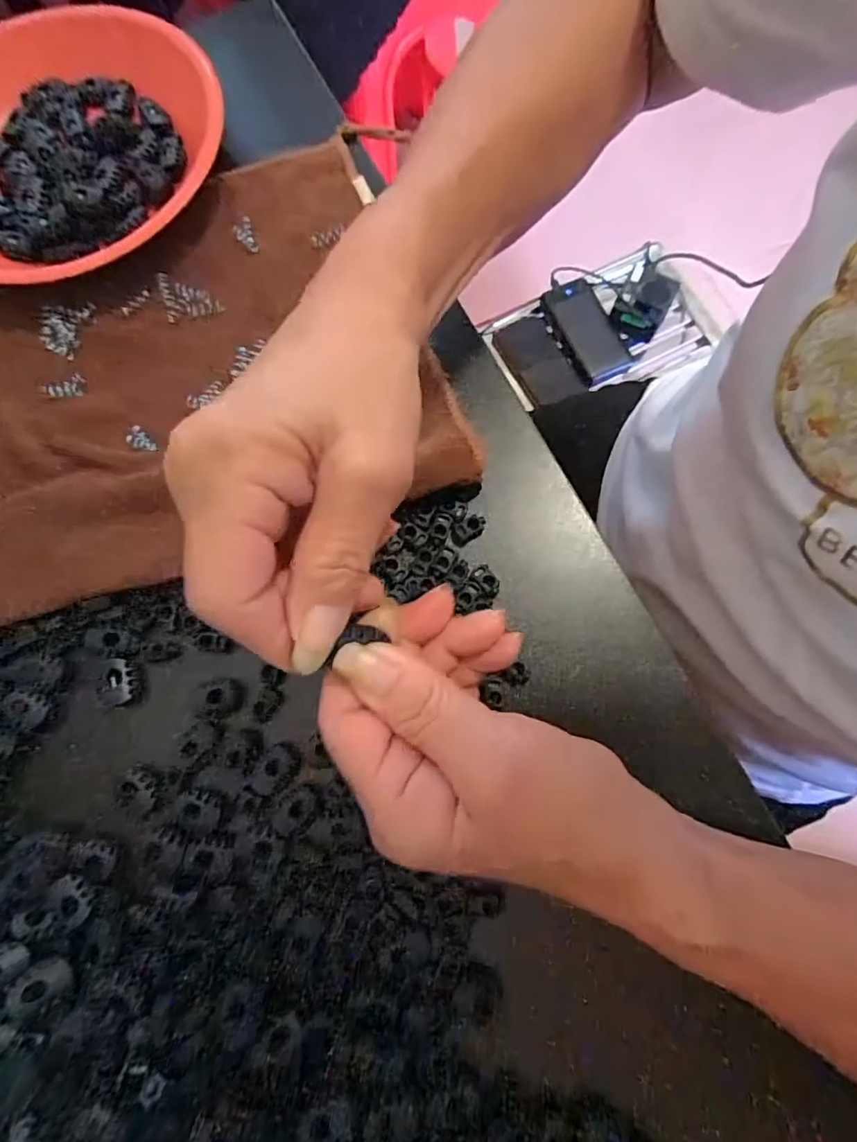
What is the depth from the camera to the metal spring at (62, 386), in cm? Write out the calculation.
Edge pixels: (46, 395), (85, 380)
True span across the line of sight ≈ 2.3 cm
Span in pixels = √((85 - 46)² + (395 - 380)²) = 42 px
Focal length ≈ 540 px
Depth = focal length × true span / span in pixels = 540 × 2.3 / 42 = 29.6 cm
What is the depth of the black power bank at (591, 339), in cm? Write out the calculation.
Edge pixels: (557, 285), (612, 380)
True span across the line of sight ≈ 16.0 cm
Span in pixels = √((612 - 557)² + (380 - 285)²) = 110 px
Depth = focal length × true span / span in pixels = 540 × 16.0 / 110 = 78.5 cm
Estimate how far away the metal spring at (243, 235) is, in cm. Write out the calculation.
Edge pixels: (241, 217), (257, 253)
True span across the line of sight ≈ 2.2 cm
Span in pixels = √((257 - 241)² + (253 - 217)²) = 39 px
Depth = focal length × true span / span in pixels = 540 × 2.2 / 39 = 30.5 cm
